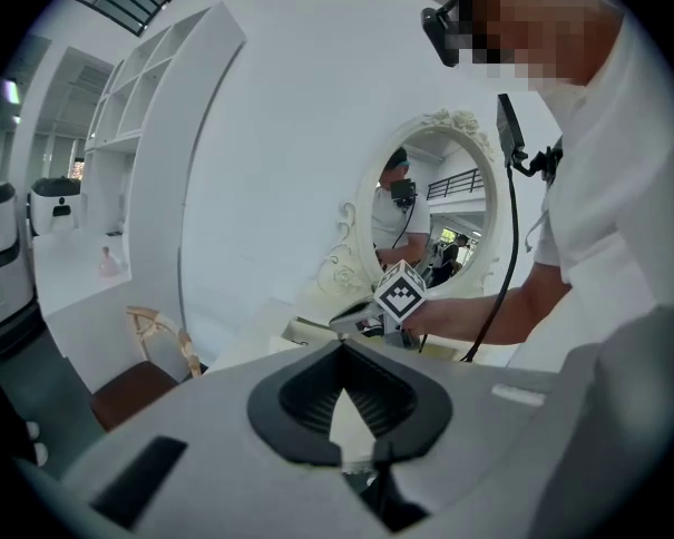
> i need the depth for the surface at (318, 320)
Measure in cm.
50.8cm
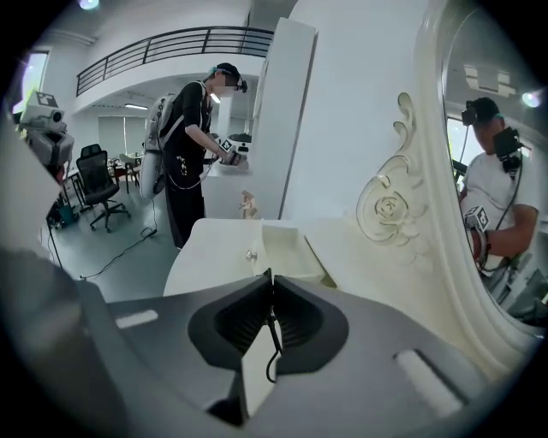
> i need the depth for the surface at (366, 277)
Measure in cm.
21.0cm
